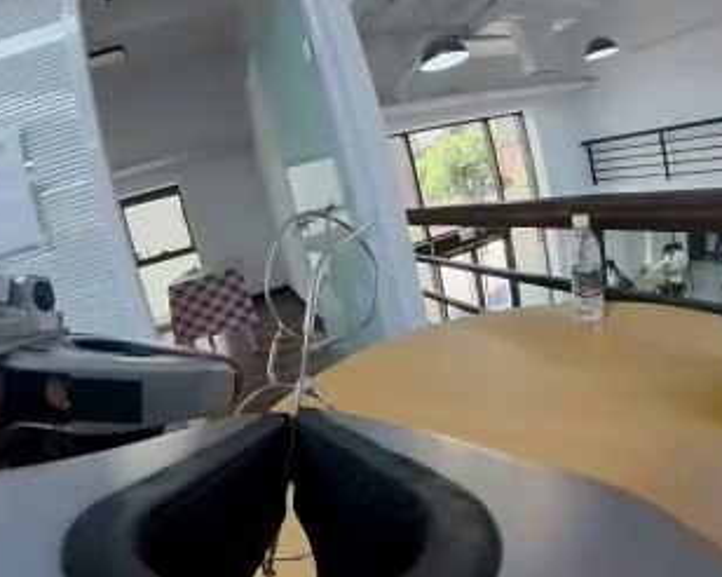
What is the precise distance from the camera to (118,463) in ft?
0.223

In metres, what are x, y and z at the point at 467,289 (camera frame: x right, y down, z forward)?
(1.505, 0.032, 5.029)

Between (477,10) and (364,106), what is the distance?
4.190m

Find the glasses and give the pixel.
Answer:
(305, 282)

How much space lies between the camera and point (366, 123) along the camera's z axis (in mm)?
1260

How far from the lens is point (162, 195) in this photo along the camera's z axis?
3545mm

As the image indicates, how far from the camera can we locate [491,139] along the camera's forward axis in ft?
17.987

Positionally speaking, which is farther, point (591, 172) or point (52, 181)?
point (591, 172)

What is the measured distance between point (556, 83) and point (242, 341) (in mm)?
6021

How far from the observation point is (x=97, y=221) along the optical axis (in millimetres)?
960

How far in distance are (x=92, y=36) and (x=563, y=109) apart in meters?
6.918

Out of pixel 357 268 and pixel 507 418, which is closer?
pixel 507 418

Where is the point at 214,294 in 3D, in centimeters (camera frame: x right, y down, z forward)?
(-112.8, 6.5, 260.3)

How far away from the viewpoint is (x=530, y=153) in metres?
5.726

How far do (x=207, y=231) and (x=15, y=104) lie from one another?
3.069 metres

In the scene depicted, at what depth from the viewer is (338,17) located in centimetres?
114.3

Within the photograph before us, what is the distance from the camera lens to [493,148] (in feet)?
18.123

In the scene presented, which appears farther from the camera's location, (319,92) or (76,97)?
(319,92)
